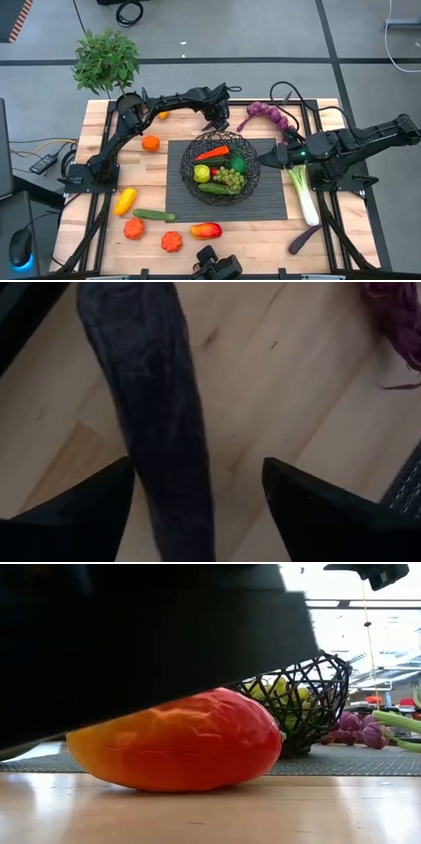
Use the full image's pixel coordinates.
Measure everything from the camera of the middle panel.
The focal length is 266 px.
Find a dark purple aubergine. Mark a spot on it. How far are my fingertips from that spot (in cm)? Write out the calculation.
Where the fingertips would meet: at (203, 472), depth ≈ 11.0 cm
Dark purple aubergine: at (153, 398), depth ≈ 9.5 cm
Ahead = object depth − fingertip depth = 9.5 − 11.0 = -1.5 cm
Right of the fingertips ≈ -1.9 cm
Down from the fingertips ≈ -2.9 cm
Straight-line distance = √(ahead² + right² + down²) = √((-1.5)² + (-1.9)² + (-2.9)²) = 3.8 cm
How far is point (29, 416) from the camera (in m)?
0.111
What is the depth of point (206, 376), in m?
0.117
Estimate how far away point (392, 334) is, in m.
0.110
